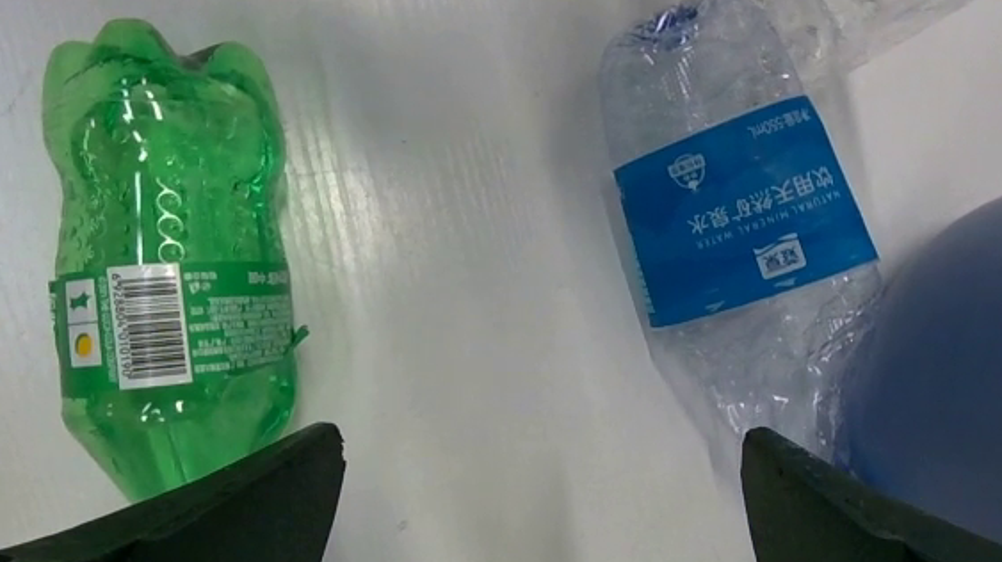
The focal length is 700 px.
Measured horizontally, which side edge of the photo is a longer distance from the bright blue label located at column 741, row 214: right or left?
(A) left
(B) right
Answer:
A
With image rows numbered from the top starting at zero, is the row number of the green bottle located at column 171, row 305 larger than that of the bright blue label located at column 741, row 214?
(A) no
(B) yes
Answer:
B
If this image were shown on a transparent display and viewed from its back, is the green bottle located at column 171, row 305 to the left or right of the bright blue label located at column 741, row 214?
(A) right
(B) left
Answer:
A
